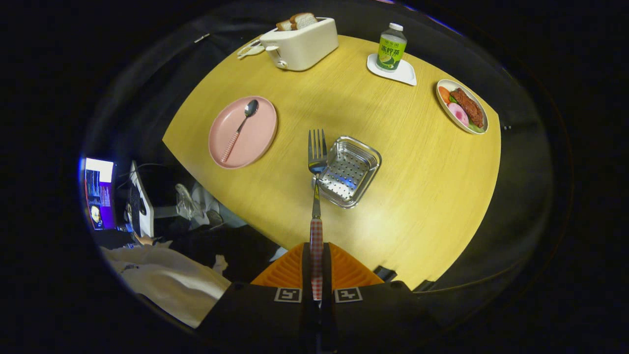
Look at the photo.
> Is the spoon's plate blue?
No, it is pink.
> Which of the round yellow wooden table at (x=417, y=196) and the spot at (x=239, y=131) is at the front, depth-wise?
The round yellow wooden table
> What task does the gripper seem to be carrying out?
Moving a fork over the table
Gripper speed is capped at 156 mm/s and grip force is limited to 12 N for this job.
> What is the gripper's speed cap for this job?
156 mm/s
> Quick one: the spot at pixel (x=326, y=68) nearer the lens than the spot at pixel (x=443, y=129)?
No
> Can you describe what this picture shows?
A gripper holds a fork with a checked handle above a light wooden table with a metal tray, a pink plate with a spoon, a toaster with bread, a bottle and a dish of food.
